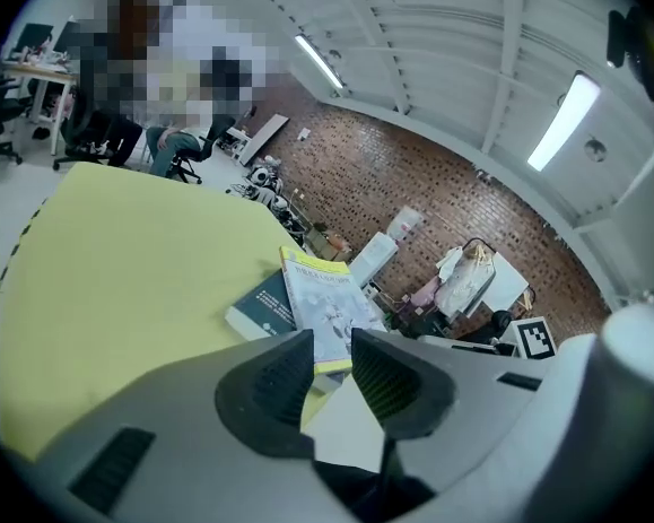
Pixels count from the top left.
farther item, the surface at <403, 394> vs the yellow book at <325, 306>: the yellow book at <325, 306>
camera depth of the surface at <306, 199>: 128.3 inches
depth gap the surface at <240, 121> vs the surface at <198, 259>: 140.6 inches
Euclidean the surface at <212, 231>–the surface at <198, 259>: 3.9 inches
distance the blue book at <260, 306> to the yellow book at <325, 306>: 4.6 inches
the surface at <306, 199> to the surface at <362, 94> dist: 106.0 inches
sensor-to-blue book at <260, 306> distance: 9.3 inches
